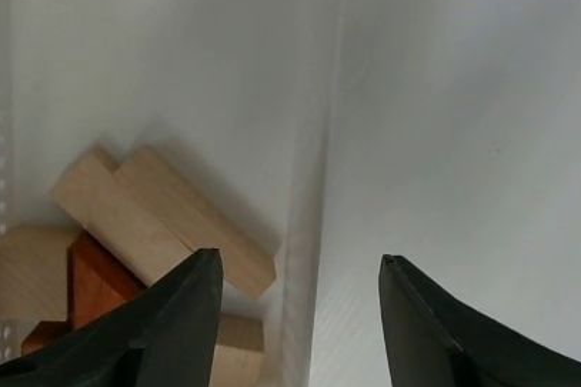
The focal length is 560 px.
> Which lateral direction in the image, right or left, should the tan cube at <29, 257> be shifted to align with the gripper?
right
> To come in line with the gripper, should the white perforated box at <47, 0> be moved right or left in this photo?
right
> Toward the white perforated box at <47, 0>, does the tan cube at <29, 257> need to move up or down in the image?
up
